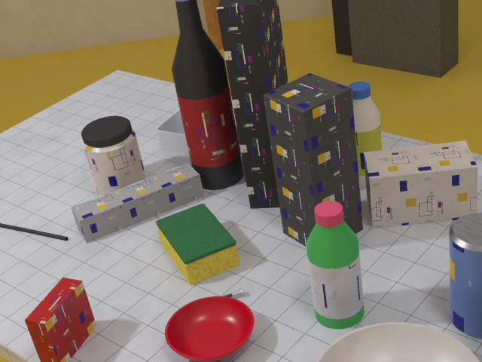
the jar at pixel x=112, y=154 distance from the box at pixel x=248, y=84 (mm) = 253
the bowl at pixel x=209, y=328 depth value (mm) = 909
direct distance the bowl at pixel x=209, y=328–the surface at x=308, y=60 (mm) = 2780
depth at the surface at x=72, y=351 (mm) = 907
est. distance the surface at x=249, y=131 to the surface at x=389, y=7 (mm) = 2336
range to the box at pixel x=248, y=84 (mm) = 1011
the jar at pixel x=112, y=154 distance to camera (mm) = 1144
